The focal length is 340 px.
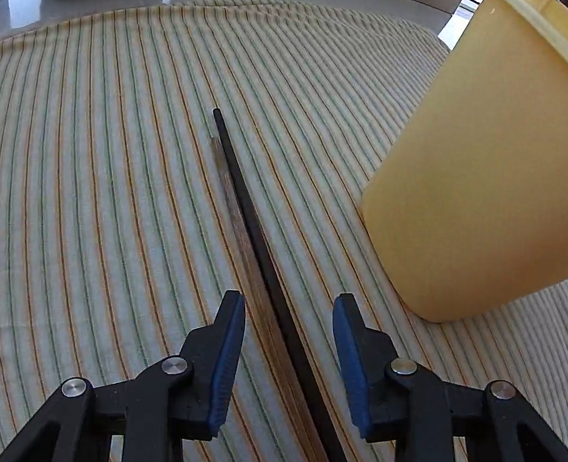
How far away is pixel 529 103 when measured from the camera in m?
0.073

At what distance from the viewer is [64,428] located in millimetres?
52

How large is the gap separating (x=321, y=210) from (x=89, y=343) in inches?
4.97

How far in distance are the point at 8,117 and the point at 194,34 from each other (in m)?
0.147

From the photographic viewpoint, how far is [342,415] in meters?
0.126

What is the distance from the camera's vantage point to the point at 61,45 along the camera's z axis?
0.578 ft

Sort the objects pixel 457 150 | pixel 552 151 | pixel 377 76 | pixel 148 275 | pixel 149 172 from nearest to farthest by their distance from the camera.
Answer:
pixel 552 151, pixel 457 150, pixel 148 275, pixel 149 172, pixel 377 76

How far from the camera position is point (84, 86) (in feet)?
0.544

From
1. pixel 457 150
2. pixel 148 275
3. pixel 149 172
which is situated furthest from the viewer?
pixel 149 172

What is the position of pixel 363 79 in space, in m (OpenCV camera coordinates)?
(0.065, -0.123, 0.250)

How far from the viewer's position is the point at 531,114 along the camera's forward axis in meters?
0.073

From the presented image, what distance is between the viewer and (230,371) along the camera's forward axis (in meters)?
0.086

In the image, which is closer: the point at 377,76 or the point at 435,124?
the point at 435,124

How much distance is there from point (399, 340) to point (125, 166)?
158 millimetres

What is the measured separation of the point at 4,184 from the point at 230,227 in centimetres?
12.0

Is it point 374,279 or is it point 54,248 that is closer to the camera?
point 54,248

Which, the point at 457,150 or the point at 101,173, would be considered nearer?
the point at 457,150

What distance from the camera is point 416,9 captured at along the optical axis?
44.9 centimetres

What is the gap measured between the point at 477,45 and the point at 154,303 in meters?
0.154

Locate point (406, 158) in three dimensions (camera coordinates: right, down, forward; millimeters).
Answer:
(53, -31, 136)

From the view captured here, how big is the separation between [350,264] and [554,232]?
0.099 metres

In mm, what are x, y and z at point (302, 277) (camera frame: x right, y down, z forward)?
(8, 21, 152)

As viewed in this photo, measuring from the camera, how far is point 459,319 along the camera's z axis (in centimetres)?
16.6
